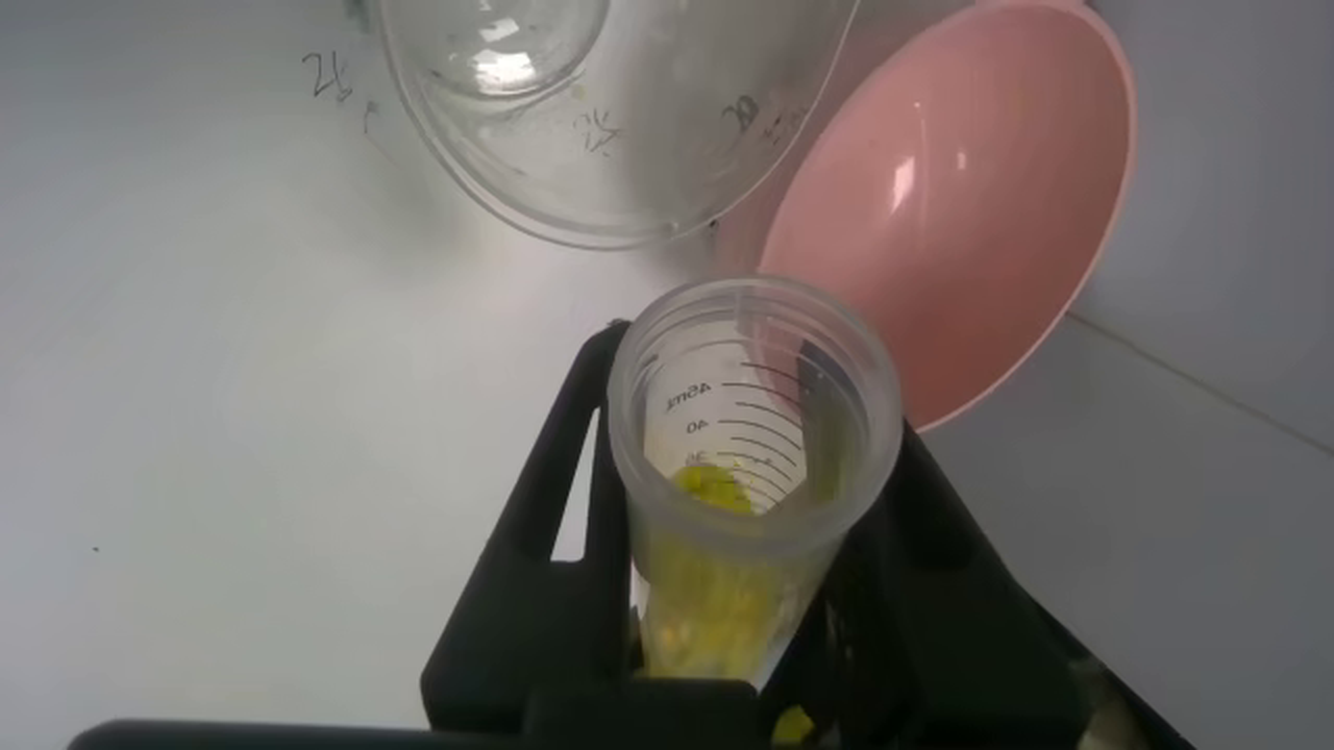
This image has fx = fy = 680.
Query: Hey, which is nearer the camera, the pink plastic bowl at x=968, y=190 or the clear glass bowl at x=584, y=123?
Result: The clear glass bowl.
